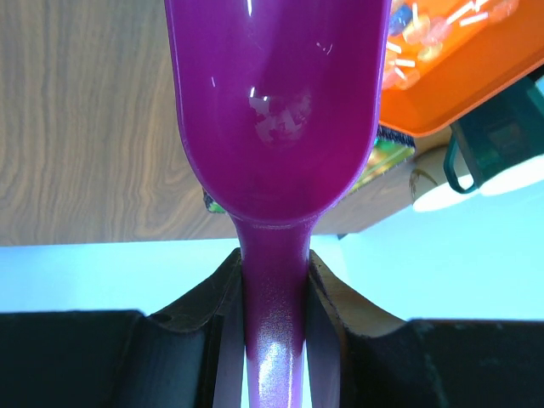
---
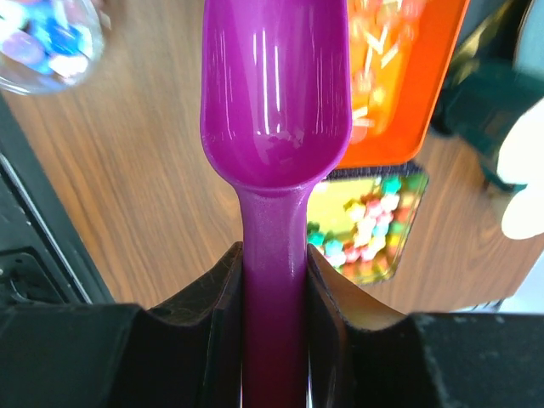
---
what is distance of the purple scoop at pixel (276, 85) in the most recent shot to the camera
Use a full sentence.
The camera is 11.2 cm from the purple scoop at pixel (276, 85) in the most recent shot.
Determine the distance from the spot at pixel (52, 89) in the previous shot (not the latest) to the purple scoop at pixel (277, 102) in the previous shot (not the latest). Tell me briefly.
Estimated: 22.2 cm.
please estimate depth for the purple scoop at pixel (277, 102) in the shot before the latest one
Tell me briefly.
Looks like 9.1 cm.
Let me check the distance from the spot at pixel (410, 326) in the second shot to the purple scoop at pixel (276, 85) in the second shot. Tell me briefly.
Around 9.6 cm.
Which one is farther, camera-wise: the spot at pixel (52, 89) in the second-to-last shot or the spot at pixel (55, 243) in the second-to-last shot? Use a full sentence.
The spot at pixel (55, 243) in the second-to-last shot is further.
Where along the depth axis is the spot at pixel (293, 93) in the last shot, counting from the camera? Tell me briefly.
Looks like 11.3 cm.
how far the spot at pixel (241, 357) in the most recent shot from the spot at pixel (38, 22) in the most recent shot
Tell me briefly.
Estimated: 25.9 cm.
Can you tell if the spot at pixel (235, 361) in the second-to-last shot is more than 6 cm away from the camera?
yes
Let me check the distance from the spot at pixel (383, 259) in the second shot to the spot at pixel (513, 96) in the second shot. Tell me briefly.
I get 25.3 cm.
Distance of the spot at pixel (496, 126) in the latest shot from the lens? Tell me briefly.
The depth is 26.6 cm.
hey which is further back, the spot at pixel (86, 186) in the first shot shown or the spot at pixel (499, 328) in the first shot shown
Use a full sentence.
The spot at pixel (86, 186) in the first shot shown is further away.
